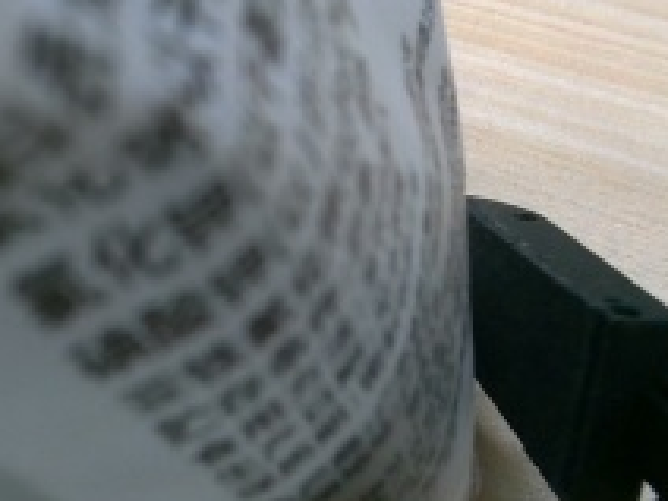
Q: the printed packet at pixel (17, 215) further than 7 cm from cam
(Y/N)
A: N
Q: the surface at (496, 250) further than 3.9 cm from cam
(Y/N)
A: Y
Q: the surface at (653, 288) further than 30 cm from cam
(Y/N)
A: N
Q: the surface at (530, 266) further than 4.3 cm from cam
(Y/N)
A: Y
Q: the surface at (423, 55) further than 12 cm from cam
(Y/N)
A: N
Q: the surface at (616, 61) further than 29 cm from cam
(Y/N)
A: N
